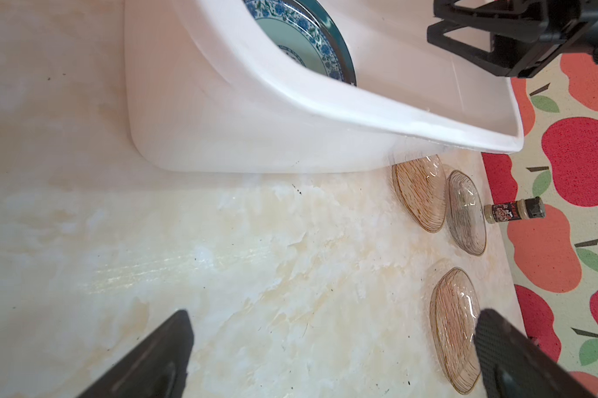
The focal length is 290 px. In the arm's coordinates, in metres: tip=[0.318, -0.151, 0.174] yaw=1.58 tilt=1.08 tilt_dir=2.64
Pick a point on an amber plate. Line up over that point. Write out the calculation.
Amber plate: at (453, 307)
Where the gripper would land: (174, 308)
Offset right in the picture ≈ 0.411 m
Offset up in the picture ≈ -0.015 m
Picture right, in the arm's axes = (cos(yaw), sin(yaw)) = (cos(1.58), sin(1.58)) = (-0.009, 1.000)
Picture up, in the arm's axes = (-sin(yaw), cos(yaw)) = (-1.000, -0.009)
Move = offset right * picture right + offset up * picture up = 0.411 * (-0.009, 1.000) + (-0.015) * (-1.000, -0.009) = (0.011, 0.411) m
New position = tip + move = (0.318, -0.151) + (0.011, 0.411) = (0.329, 0.260) m
Distance to move = sqrt(0.011^2 + 0.411^2) = 0.411 m
Already lined up (within 0.02 m)? 0.411 >= 0.02, so no
